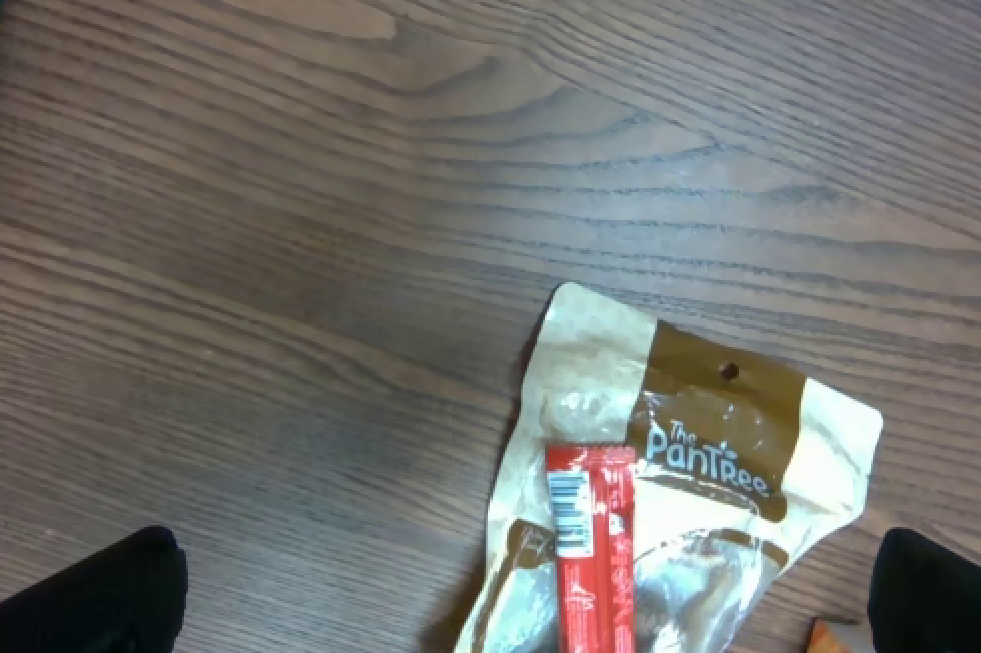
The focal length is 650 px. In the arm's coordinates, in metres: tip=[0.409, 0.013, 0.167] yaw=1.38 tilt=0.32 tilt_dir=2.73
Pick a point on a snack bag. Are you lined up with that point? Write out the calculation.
Snack bag: at (677, 495)
Spot straight below the gripper: (485, 359)
Gap right in the image ≈ 0.072 m
Gap up in the image ≈ -0.047 m
Image right, in the arm's axes = (cos(yaw), sin(yaw)) = (cos(1.38), sin(1.38)) = (0.190, 0.982)
Image up, in the arm's axes = (-sin(yaw), cos(yaw)) = (-0.982, 0.190)
Move = gap right × image right + gap up × image up = 0.072 × (0.190, 0.982) + (-0.047) × (-0.982, 0.190) = (0.060, 0.062) m
Target = tip + move = (0.409, 0.013) + (0.060, 0.062) = (0.469, 0.075) m
Length of the move = √(0.060² + 0.062²) = 0.086 m
Lined up (within 0.02 m)? 0.086 ≥ 0.02, so no
